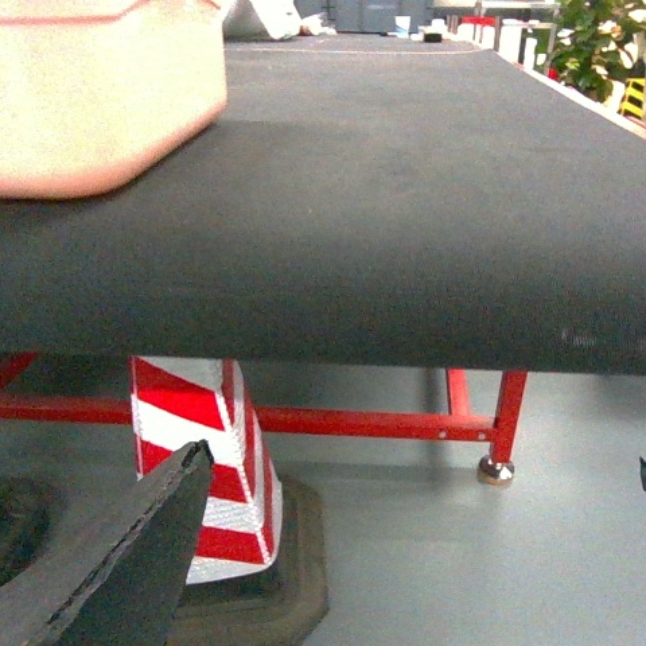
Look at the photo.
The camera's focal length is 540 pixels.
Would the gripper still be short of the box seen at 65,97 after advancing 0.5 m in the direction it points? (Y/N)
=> N
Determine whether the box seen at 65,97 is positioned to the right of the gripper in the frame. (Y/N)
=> N
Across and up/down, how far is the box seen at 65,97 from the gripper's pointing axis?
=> left 0.180 m and up 0.036 m
